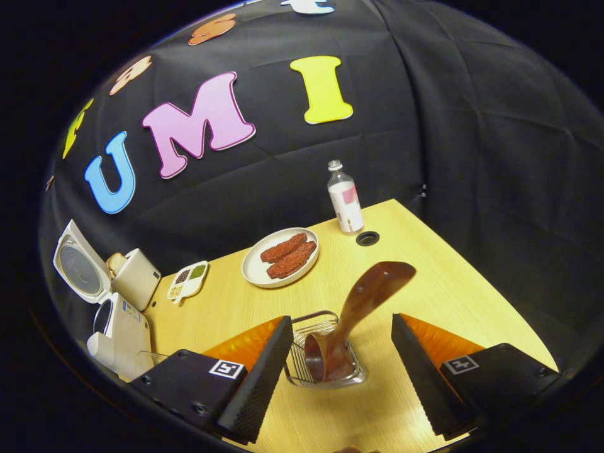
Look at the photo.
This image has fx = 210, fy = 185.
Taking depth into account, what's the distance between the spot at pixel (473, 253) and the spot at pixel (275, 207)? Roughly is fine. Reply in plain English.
80cm or so.
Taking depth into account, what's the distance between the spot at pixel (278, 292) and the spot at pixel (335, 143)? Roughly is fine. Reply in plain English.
56cm or so.
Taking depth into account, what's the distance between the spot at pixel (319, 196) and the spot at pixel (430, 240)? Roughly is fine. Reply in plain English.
44cm or so.
